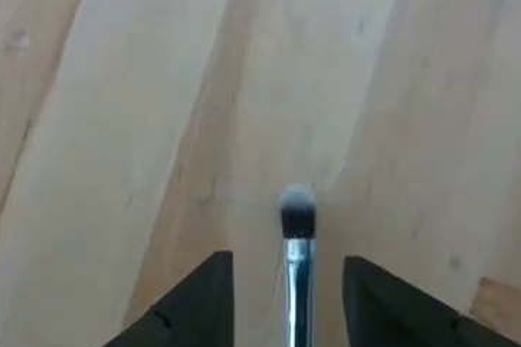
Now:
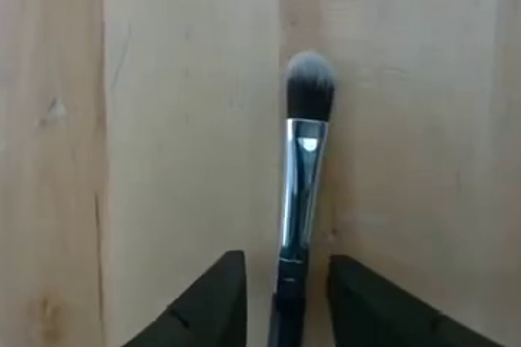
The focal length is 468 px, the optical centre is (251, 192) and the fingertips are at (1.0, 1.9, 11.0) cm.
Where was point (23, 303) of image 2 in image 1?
out of view
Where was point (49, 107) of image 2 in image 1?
[16, 37]
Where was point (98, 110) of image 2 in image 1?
[56, 52]
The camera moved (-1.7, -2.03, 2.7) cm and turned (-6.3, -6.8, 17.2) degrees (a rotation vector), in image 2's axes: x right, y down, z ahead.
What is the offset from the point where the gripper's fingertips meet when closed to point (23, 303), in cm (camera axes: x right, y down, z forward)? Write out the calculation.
In image 1: out of view, so can't triangulate
Depth by eye ≈ 12.6 cm
Right of the camera = (x - centre x) * depth / focal length = (23 - 251) * 12.6 / 468 = -6.1 cm
Down from the camera = (y - centre y) * depth / focal length = (303 - 192) * 12.6 / 468 = 3.0 cm
Offset = (right, down, depth) - fingertips = (-6.1, 3.0, 12.6) - (1.0, 1.9, 11.0) = (-7.1, 1.1, 1.6) cm
Would closing now pinch that exact spot? no
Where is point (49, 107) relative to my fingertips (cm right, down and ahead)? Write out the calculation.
In image 1: (16, 37)
Lens distortion: small
With the camera's turn undone = (16, 37) rotated by (6.3, 6.8, -17.2) degrees = (33, 57)
Disparity in y = 57 - 107 = -50 px
Pixels from centre = 57 - 192 = -135 px
Depth = (focal length * move down - pixels from centre * move ahead) / disparity = (468 * (-2.03) - (-135) * 2.7) / (-50) = (-950.04 - (-364.5)) / (-50) = -585.54 / (-50) = 11.7 cm
Right of the camera = (x - centre x) * depth / focal length = (49 - 251) * 11.7 / 468 = -5.0 cm
Down from the camera = (y - centre y) * depth / focal length = (107 - 192) * 11.7 / 468 = -2.1 cm
Offset = (right, down, depth) - fingertips = (-5.0, -2.1, 11.7) - (1.0, 1.9, 11.0) = (-6.0, -4.0, 0.7) cm
Would closing now pinch that exact spot? no
